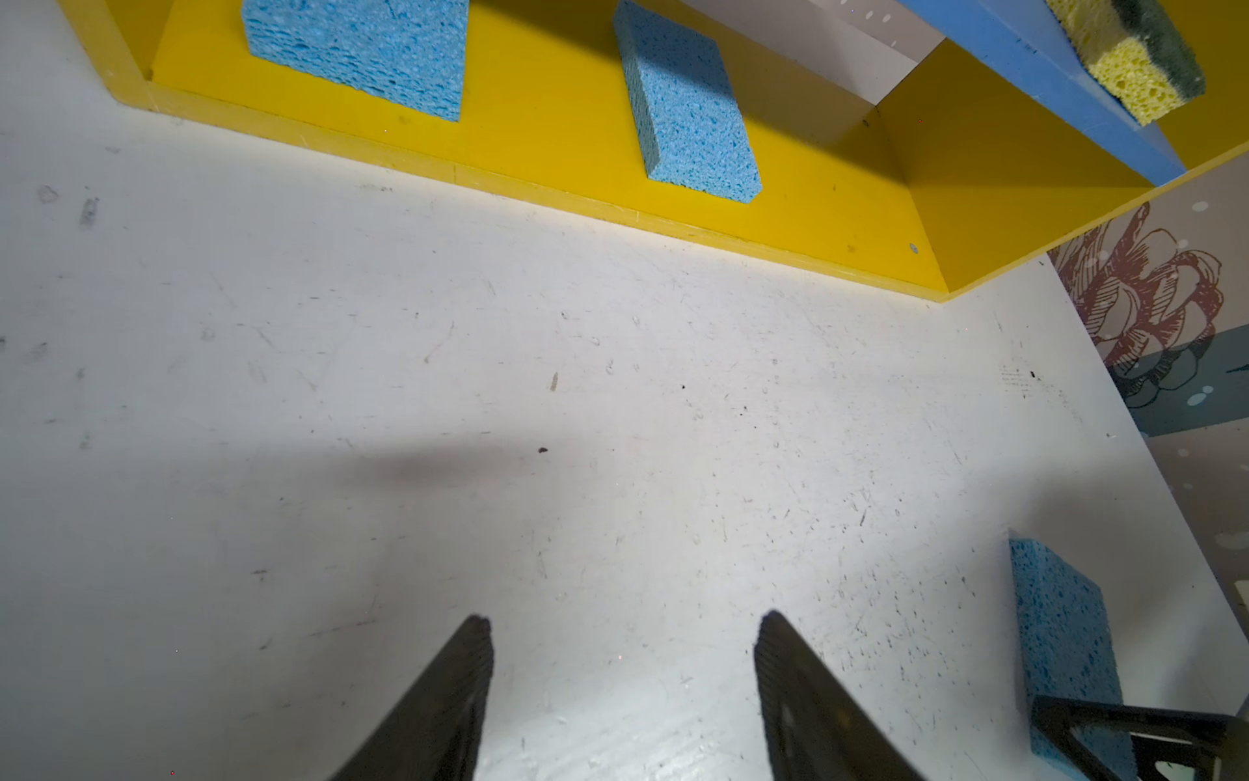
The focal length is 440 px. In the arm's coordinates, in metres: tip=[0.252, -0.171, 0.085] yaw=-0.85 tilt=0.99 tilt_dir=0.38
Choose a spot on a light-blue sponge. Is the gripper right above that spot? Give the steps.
Light-blue sponge: pixel (691, 128)
Going straight down, the gripper lands at: (527, 618)
Offset right in the picture ≈ 0.066 m
Offset up in the picture ≈ 0.237 m
Picture right, in the arm's axes = (cos(yaw), sin(yaw)) = (cos(-0.85), sin(-0.85)) = (0.660, -0.751)
Picture up, in the arm's axes = (-sin(yaw), cos(yaw)) = (0.751, 0.660)
Move = offset right × picture right + offset up × picture up = 0.066 × (0.660, -0.751) + 0.237 × (0.751, 0.660) = (0.222, 0.107) m
New position = tip + move = (0.252, -0.171) + (0.222, 0.107) = (0.474, -0.064) m
Length of the move = √(0.222² + 0.107²) = 0.246 m
Lined up (within 0.02 m)? 0.246 ≥ 0.02, so no
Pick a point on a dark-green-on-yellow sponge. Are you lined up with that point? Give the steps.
Dark-green-on-yellow sponge: pixel (1134, 53)
Going straight down, the gripper lands at: (527, 618)
Offset right in the picture ≈ 0.219 m
Offset up in the picture ≈ 0.219 m
Picture right, in the arm's axes = (cos(yaw), sin(yaw)) = (cos(-0.85), sin(-0.85)) = (0.660, -0.751)
Picture up, in the arm's axes = (-sin(yaw), cos(yaw)) = (0.751, 0.660)
Move = offset right × picture right + offset up × picture up = 0.219 × (0.660, -0.751) + 0.219 × (0.751, 0.660) = (0.309, -0.020) m
New position = tip + move = (0.252, -0.171) + (0.309, -0.020) = (0.561, -0.191) m
Length of the move = √(0.309² + (-0.020)²) = 0.310 m
Lined up (within 0.02 m)? 0.310 ≥ 0.02, so no
